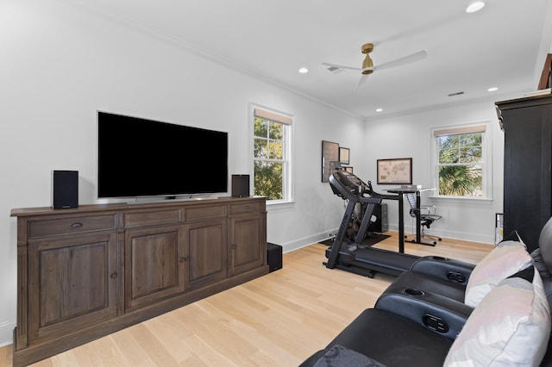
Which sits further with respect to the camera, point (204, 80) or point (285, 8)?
point (204, 80)

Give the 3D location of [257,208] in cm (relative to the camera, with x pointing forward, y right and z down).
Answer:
(332, -23, 32)

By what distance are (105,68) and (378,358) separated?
303 centimetres

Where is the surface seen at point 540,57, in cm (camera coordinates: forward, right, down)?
(320, 320, -153)

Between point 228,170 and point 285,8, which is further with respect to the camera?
point 228,170

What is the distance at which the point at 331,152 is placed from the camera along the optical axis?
536cm

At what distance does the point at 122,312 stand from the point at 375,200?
3.07 m

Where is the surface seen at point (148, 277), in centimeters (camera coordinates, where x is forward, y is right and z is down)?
(233, -112, 83)

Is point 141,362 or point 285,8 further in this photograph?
point 285,8

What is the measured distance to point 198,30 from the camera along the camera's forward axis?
2756mm

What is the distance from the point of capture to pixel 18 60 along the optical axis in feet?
6.73

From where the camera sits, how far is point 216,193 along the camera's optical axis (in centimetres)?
325

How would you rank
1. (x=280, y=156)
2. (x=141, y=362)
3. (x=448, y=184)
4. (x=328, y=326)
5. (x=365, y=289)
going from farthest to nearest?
(x=448, y=184) > (x=280, y=156) > (x=365, y=289) > (x=328, y=326) > (x=141, y=362)

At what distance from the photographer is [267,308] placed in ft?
8.25

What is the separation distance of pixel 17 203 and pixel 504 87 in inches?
254

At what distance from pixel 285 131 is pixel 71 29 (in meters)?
2.97

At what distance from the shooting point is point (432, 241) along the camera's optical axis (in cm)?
502

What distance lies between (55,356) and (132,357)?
55cm

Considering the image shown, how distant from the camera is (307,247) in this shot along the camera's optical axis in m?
4.66

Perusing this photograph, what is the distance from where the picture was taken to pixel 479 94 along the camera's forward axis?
4.71 metres

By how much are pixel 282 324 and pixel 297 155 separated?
289 centimetres

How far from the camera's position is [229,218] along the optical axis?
2977 mm

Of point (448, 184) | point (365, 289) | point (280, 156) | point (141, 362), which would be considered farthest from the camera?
point (448, 184)
